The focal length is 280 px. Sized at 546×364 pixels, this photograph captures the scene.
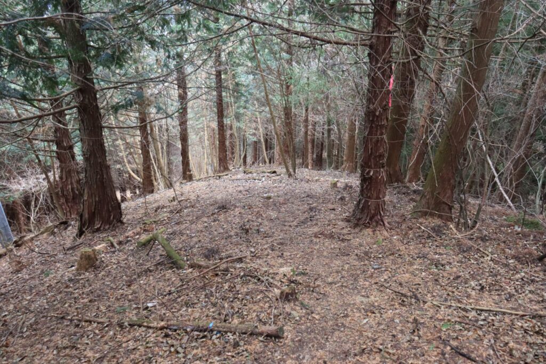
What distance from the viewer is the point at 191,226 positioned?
584 cm

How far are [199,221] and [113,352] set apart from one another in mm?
3323

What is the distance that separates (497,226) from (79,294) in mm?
6795

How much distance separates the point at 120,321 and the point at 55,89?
4354 millimetres

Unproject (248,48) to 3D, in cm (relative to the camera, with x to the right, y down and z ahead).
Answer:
(-75, -415, 873)

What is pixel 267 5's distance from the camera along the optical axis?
6.38 m

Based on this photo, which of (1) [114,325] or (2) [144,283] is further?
(2) [144,283]

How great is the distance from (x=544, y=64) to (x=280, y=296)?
15.5 feet

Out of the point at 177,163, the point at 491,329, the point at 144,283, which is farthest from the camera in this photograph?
the point at 177,163

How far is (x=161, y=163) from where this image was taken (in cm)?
1291

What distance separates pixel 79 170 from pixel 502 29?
12568mm

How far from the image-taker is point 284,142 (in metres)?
14.5

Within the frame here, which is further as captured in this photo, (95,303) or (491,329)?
(95,303)

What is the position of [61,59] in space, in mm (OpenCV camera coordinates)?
(-4897, -2833, 6500)

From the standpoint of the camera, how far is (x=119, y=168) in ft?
63.4

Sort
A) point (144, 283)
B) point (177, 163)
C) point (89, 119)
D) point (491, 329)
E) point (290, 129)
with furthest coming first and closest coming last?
point (177, 163), point (290, 129), point (89, 119), point (144, 283), point (491, 329)

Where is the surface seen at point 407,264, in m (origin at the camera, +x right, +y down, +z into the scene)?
(1.85, 1.14, 3.87)

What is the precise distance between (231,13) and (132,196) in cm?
1534

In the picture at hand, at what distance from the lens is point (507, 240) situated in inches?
169

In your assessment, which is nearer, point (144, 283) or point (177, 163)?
point (144, 283)

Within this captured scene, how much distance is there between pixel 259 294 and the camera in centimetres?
346

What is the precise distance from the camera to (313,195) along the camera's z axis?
23.4 ft

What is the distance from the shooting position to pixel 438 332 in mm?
2705
